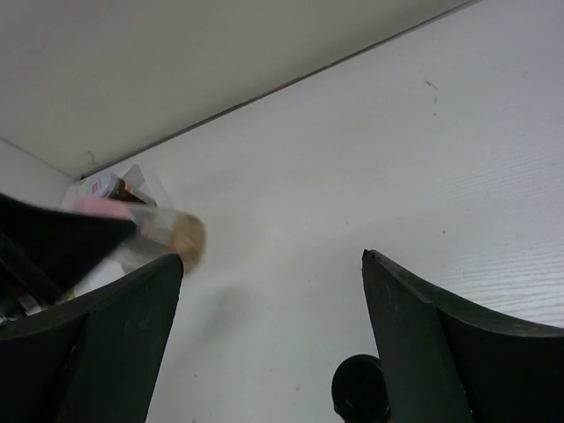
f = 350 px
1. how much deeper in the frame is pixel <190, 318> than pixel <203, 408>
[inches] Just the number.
2.8
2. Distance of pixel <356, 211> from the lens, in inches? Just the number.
15.4
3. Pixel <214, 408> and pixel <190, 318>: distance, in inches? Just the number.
4.5
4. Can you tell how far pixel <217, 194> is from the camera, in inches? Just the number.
21.1
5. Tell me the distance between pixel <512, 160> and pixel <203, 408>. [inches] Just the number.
15.7
